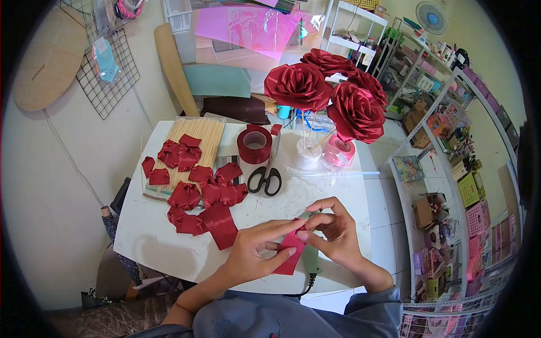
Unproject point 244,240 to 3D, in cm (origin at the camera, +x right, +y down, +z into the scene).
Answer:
(-2.6, 8.7, 18.7)

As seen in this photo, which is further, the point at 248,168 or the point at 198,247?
the point at 248,168

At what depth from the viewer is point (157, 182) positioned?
0.329 metres

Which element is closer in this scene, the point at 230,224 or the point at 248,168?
the point at 230,224

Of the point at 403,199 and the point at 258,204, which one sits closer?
the point at 258,204

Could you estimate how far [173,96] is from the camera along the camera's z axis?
3.632 feet

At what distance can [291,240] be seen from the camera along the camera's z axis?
0.217 m

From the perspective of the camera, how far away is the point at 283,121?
1418 millimetres

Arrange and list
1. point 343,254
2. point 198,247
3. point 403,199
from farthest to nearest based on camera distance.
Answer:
point 403,199 → point 198,247 → point 343,254

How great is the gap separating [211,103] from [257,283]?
1.387 m

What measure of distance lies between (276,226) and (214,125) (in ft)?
1.073

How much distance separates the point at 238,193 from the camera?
356 mm

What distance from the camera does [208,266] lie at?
28.0cm

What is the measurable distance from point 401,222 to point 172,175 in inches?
55.62

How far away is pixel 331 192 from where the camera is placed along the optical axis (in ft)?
1.236

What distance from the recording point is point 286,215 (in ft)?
1.132

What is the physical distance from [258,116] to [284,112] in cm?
23.4

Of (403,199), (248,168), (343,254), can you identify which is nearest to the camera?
(343,254)

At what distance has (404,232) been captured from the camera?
89.1 cm

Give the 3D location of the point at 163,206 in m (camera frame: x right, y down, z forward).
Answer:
(-0.226, 0.091, 0.326)

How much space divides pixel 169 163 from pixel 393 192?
1385 mm

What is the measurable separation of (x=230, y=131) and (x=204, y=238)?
0.278 m

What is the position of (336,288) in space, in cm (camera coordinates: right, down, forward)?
(14.2, 25.0, 26.7)
